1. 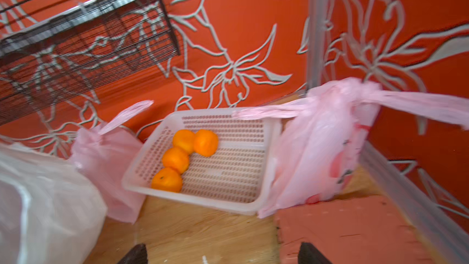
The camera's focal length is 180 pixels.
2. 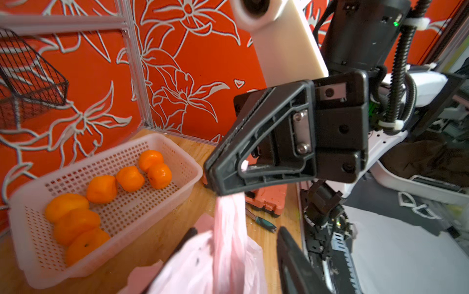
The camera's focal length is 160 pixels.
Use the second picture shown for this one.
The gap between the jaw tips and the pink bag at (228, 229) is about 9mm.
